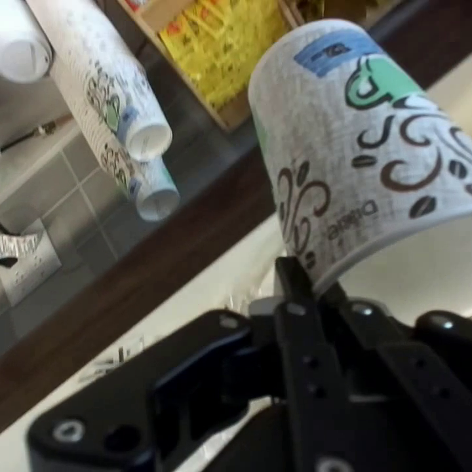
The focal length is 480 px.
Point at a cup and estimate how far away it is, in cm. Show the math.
Position in the image: (379, 144)
Edge pixels: (306, 271), (446, 114)
Span in the image = √((446 − 306)² + (271 − 114)²) = 210 px
Actual span ≈ 6.8 cm
Distance from the camera = focal length × actual span ÷ span in the image = 480 × 6.8 ÷ 210 = 15.5 cm
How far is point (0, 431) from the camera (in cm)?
39.5
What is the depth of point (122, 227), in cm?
80.2
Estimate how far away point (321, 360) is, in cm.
9.8
